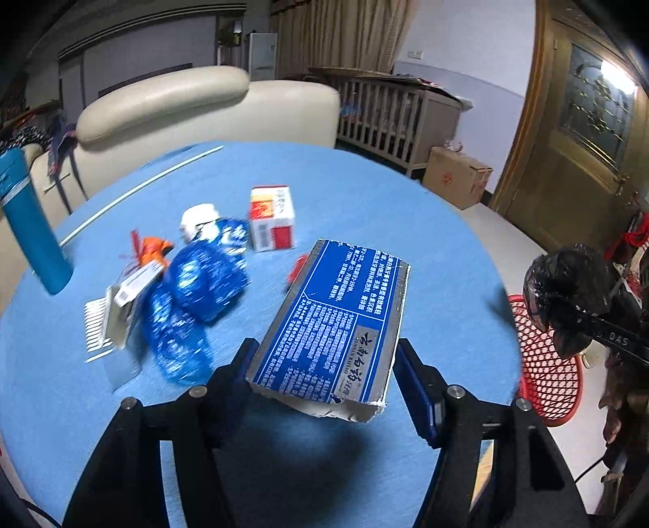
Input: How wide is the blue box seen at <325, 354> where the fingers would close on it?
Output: 5 cm
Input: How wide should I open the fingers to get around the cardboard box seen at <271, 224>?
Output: 5 cm
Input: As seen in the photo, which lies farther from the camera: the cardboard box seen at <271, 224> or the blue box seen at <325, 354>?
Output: the cardboard box
